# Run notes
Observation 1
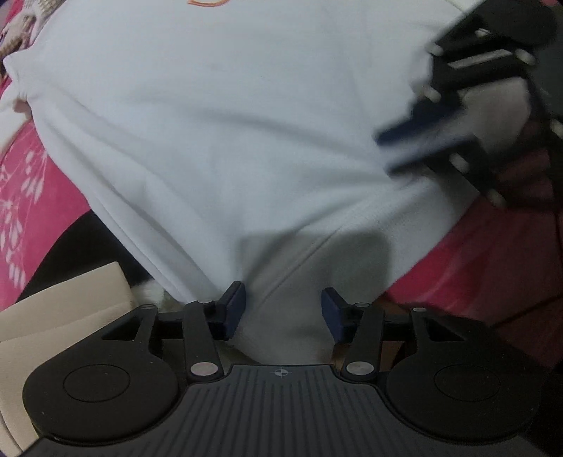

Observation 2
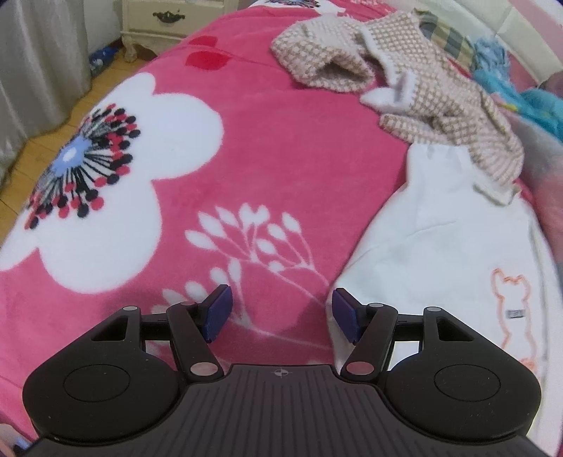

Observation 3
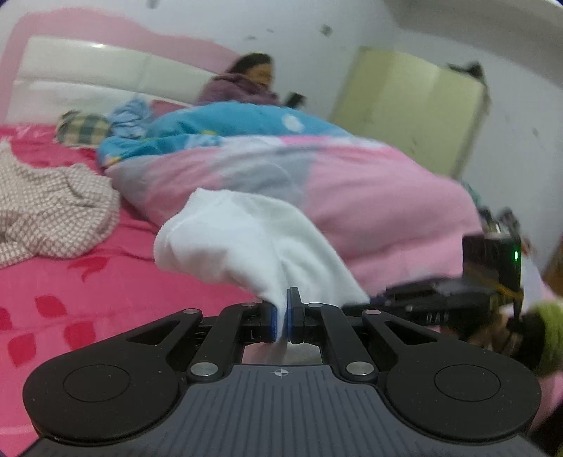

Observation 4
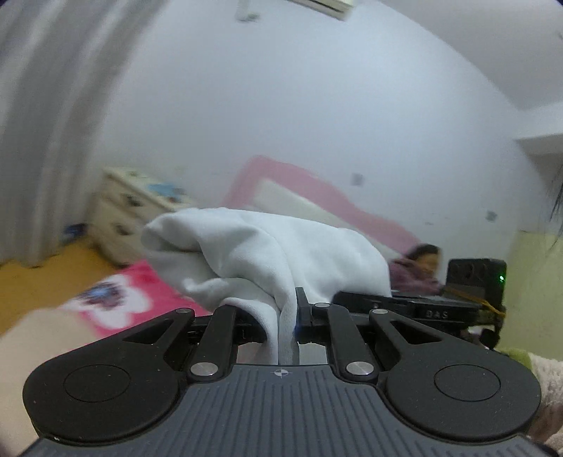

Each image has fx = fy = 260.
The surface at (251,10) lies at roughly 1.376 m from the camera.
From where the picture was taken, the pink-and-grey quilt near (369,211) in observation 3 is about 0.388 m away.
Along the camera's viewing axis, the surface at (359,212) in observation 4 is 1.644 m out.
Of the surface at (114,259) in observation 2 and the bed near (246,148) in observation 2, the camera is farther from the bed near (246,148) in observation 2.
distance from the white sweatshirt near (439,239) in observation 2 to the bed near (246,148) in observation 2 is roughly 0.200 m
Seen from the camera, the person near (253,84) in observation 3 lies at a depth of 0.995 m.
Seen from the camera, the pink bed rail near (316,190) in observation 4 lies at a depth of 1.629 m.
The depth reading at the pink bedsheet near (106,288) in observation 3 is 0.312 m.
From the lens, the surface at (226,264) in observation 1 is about 0.131 m away.
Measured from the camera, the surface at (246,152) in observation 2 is 0.206 m away.
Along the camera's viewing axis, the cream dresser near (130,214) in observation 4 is 1.308 m out.
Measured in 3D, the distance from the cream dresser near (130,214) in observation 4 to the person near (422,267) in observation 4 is 1.688 m.
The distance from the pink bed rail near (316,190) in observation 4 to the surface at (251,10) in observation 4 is 1.399 m.
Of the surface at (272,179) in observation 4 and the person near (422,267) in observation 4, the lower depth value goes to the person near (422,267) in observation 4.
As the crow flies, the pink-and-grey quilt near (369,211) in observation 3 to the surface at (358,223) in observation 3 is 0.027 m.
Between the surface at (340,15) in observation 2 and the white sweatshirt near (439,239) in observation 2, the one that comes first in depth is the white sweatshirt near (439,239) in observation 2.
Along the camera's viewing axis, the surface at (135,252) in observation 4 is 1.339 m out.
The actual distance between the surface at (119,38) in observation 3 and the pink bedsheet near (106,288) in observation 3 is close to 1.090 m.
